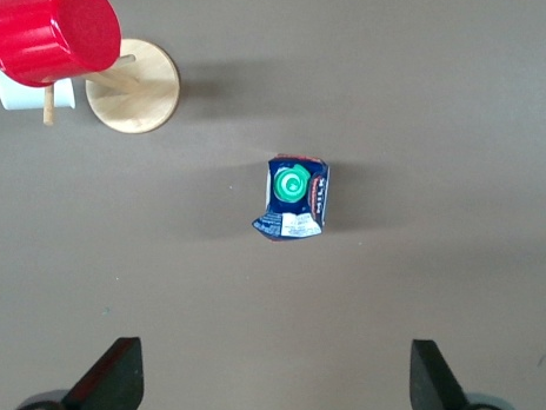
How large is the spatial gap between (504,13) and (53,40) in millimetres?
539

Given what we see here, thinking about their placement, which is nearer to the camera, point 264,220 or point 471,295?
point 264,220

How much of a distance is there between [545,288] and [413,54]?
1.221ft

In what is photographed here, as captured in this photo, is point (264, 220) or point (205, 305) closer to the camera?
point (264, 220)

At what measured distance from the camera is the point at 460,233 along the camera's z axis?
614mm

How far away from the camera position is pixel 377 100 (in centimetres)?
60.2

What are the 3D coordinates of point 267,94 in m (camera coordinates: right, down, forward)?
(-0.006, -0.149, 0.614)

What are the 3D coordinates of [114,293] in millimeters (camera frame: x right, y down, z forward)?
(-224, 126, 667)

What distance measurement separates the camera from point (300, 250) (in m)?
0.636

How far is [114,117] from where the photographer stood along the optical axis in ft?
2.055

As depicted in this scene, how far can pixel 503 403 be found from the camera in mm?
639

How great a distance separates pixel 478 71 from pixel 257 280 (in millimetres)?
415

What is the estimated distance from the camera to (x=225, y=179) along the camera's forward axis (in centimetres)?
63.3

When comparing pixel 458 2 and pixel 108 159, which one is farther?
pixel 108 159

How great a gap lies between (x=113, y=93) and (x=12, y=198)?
8.27 inches

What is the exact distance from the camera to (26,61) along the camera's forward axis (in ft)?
1.128

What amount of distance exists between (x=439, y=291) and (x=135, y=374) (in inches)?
21.78

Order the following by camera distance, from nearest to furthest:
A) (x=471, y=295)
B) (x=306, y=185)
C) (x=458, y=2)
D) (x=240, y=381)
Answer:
(x=306, y=185)
(x=458, y=2)
(x=471, y=295)
(x=240, y=381)

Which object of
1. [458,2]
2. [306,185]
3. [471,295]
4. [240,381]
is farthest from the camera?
[240,381]

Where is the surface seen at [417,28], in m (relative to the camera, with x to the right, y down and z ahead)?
(0.191, -0.234, 0.586)

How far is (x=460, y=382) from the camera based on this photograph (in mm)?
640

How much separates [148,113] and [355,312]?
0.395 m

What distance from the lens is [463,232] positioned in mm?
613
